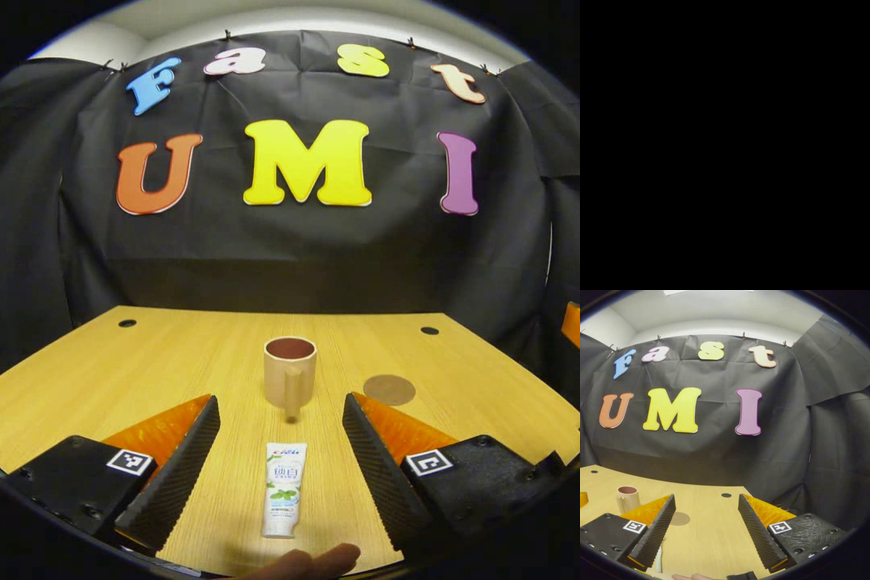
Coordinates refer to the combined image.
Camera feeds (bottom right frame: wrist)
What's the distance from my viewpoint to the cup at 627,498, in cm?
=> 27.5 cm
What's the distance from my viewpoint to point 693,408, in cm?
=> 74.8 cm
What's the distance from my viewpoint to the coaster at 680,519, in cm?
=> 34.6 cm
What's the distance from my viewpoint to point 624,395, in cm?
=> 71.8 cm
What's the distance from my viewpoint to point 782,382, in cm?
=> 78.8 cm
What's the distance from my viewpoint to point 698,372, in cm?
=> 79.3 cm
